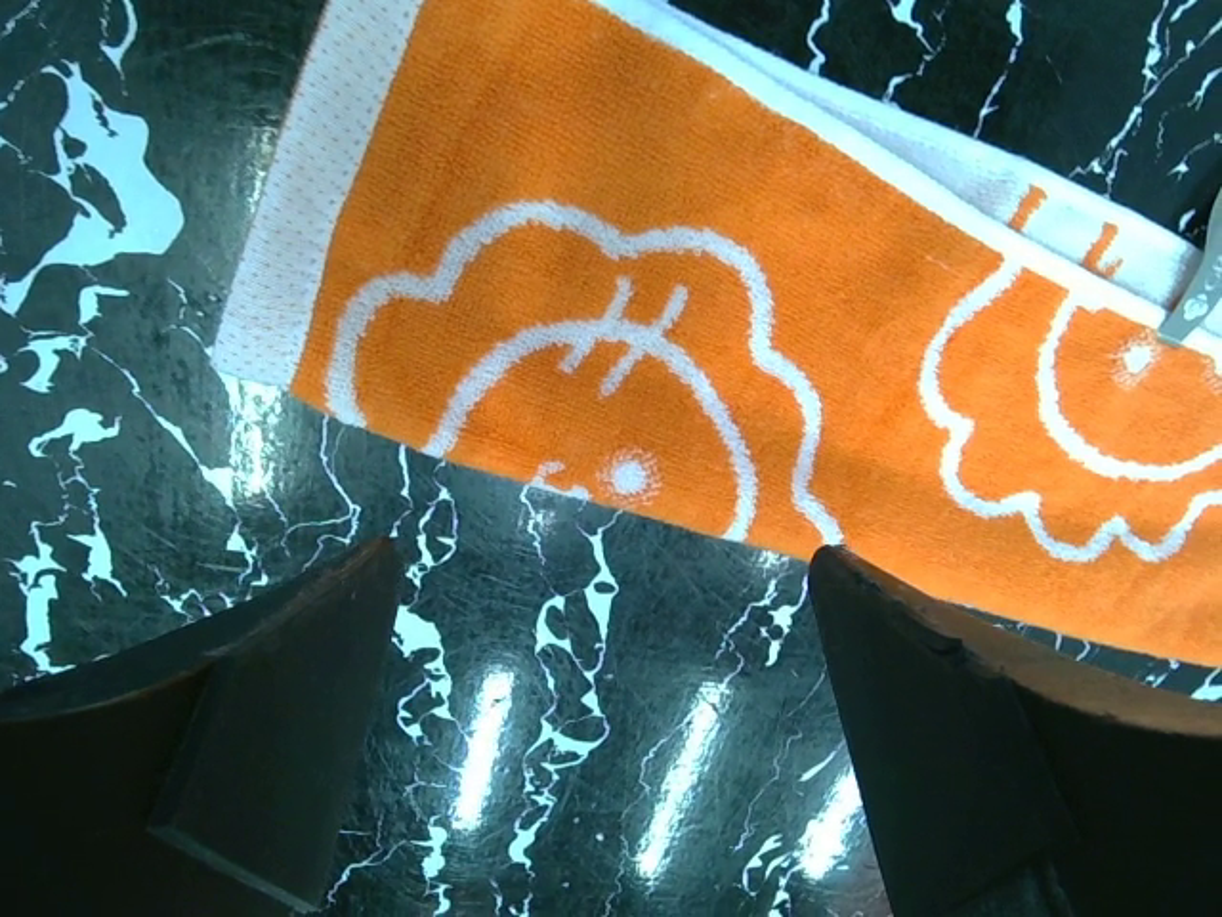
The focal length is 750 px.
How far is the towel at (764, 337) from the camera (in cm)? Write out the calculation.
True size ≈ 12.1 cm
Opposite edges: (709, 534), (836, 88)
Size in the image = √((836 - 709)² + (534 - 88)²) = 464 px
Distance from the camera = focal length × true size / size in the image = 750 × 12.1 / 464 = 19.6 cm
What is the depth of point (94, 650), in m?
0.217
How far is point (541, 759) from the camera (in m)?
0.269
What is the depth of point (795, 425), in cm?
21.5
